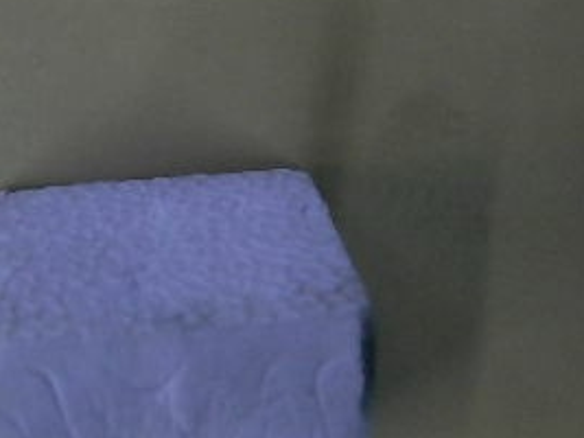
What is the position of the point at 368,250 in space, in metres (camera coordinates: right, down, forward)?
(0.014, 0.006, 0.199)

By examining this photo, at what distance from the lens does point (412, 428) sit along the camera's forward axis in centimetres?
21.5

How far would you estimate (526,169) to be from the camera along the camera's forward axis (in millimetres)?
198

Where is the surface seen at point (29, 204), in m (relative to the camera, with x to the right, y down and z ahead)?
(-0.046, -0.003, 0.174)

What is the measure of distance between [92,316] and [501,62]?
0.306 ft

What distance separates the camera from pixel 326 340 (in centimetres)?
14.0

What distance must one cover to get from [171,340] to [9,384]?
23 millimetres

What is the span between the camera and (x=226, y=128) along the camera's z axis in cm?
18.5

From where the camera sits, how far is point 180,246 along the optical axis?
0.159 m

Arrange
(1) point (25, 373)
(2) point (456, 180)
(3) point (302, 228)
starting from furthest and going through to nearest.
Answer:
(2) point (456, 180), (3) point (302, 228), (1) point (25, 373)

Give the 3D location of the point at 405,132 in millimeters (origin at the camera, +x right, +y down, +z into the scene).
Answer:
(21, -16, 192)

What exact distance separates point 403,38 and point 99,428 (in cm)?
9.0

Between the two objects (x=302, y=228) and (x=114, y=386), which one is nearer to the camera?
(x=114, y=386)

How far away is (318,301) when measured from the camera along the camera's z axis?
142mm

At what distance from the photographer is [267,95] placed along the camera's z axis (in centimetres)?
18.5

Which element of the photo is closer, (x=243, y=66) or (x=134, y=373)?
(x=134, y=373)

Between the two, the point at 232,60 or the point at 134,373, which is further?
the point at 232,60

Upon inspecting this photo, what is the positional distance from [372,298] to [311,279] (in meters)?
0.056

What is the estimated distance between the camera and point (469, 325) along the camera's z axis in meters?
0.208

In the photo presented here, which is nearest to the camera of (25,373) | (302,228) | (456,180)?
(25,373)

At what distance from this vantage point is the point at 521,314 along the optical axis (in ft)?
0.686

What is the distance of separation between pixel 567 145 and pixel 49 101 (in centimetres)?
9.6

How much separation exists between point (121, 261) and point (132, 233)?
1.1 cm
